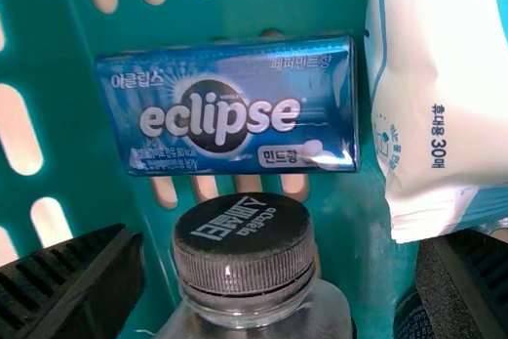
**Question:** What's the actual width across the blue box at (x=261, y=106)?
(A) 8.5 centimeters
(B) 2.4 centimeters
(C) 3.7 centimeters
(D) 5.6 centimeters
**Answer:** (C) 3.7 centimeters

**Question:** Need to know how long the blue box at (x=261, y=106) is before moving on.
(A) 4.1 centimeters
(B) 13.6 centimeters
(C) 7.5 centimeters
**Answer:** (C) 7.5 centimeters

**Question:** For this image, determine the depth of the teal basket at (x=56, y=30).
(A) 23.0 centimeters
(B) 11.9 centimeters
**Answer:** (B) 11.9 centimeters

